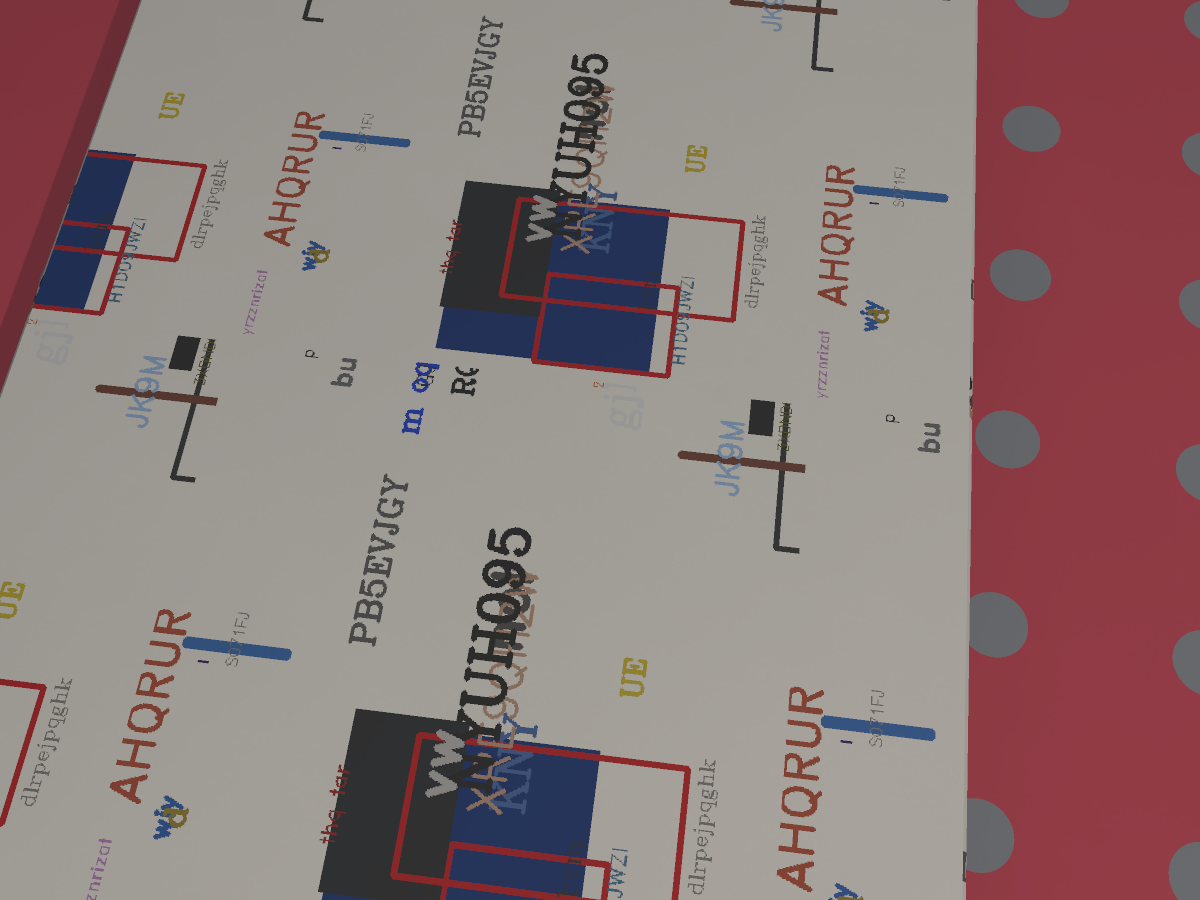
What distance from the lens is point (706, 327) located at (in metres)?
0.30

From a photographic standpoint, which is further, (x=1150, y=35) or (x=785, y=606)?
(x=1150, y=35)

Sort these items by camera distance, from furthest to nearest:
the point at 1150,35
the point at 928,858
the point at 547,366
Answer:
the point at 1150,35 > the point at 547,366 > the point at 928,858

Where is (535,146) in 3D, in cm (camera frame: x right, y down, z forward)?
(-1.5, -7.1, 32.6)

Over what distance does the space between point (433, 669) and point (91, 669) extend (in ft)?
0.22

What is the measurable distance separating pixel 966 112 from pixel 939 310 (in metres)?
0.06

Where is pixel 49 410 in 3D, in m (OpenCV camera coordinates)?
(-0.117, -0.008, 0.296)

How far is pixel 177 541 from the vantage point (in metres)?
0.28

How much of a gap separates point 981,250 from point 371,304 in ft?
0.57

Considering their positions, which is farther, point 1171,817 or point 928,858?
point 1171,817

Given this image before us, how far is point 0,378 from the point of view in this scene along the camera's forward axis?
1.201ft

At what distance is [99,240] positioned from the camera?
31.5cm

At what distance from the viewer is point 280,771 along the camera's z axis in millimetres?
263

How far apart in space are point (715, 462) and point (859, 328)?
0.151 feet

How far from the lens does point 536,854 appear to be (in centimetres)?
25.6

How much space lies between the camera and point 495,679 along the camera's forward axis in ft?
0.89

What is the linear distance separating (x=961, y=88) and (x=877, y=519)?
0.379 feet

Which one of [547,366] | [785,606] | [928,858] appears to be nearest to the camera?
[928,858]

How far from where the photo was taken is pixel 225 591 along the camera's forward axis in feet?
0.91

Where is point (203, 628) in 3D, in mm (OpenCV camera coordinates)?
(-78, 35, 275)

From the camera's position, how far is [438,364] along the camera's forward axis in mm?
301

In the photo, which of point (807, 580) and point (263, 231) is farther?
point (263, 231)

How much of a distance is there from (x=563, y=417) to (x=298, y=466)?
0.184 ft
